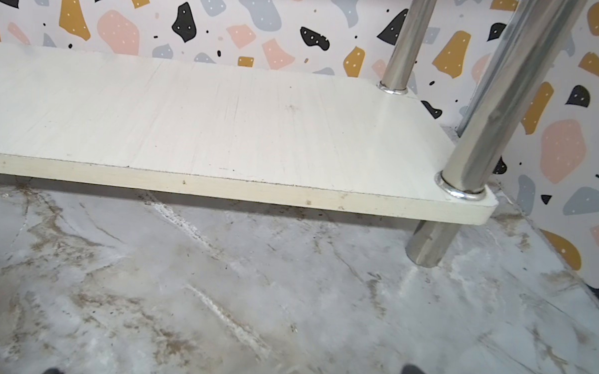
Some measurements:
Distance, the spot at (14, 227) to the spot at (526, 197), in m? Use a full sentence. The distance from the spot at (14, 227) to the spot at (526, 197) is 0.53 m.
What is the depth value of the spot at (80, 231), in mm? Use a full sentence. Measured from the camera, the spot at (80, 231) is 232 mm away.
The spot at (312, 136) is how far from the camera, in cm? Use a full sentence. The camera is separated from the spot at (312, 136) by 27 cm.
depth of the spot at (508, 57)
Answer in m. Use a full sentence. The spot at (508, 57) has a depth from the camera of 0.21 m.
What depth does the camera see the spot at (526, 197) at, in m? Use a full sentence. Relative to the camera, the spot at (526, 197) sits at a depth of 0.46 m.
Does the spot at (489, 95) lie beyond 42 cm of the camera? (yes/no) no
